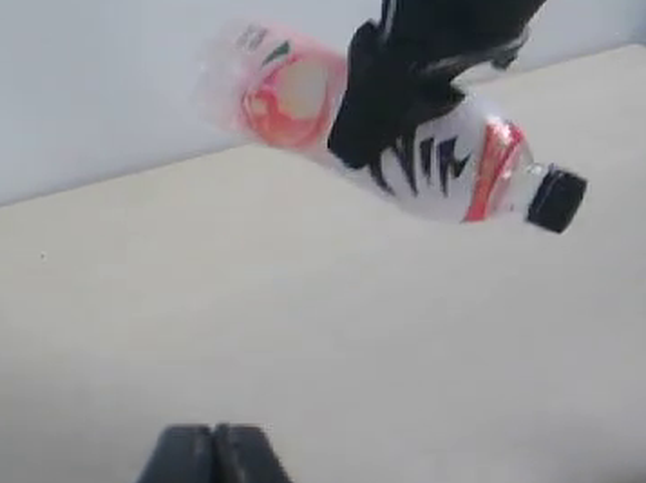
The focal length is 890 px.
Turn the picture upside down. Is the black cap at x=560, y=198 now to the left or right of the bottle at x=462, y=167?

Left.

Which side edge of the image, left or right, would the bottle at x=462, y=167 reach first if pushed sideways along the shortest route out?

Right.

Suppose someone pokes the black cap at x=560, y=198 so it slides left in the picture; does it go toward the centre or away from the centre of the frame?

Toward the centre.

